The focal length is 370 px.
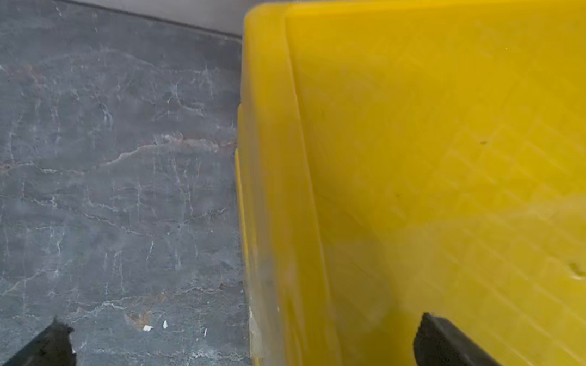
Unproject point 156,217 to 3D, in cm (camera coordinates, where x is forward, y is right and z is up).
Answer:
(31.9, -12.3, -2.8)

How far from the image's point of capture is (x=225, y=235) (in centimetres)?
32.6

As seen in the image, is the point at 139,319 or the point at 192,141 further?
the point at 192,141

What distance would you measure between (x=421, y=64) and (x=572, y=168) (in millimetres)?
57

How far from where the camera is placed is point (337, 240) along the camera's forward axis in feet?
0.373

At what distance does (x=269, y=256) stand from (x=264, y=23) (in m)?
0.076

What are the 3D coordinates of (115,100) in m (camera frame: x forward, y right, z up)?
(0.336, -0.176, 0.077)

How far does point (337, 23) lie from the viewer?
0.131 meters

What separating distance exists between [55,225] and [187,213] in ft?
0.378

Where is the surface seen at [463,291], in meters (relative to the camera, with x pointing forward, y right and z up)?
(0.116, 0.048, -0.028)

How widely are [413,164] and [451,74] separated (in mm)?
36

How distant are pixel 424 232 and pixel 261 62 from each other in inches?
2.86

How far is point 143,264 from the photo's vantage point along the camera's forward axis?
309mm

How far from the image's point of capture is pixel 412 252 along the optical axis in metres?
0.116

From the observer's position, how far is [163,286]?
0.308 m

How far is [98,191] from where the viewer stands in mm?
315

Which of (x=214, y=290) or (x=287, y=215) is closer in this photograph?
(x=287, y=215)

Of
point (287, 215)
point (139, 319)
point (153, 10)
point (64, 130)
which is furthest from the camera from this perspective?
point (153, 10)

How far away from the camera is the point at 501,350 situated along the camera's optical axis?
0.114 metres

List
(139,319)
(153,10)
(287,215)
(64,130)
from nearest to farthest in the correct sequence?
(287,215) < (139,319) < (64,130) < (153,10)

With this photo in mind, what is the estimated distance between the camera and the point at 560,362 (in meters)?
0.116

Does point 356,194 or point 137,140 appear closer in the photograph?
point 356,194
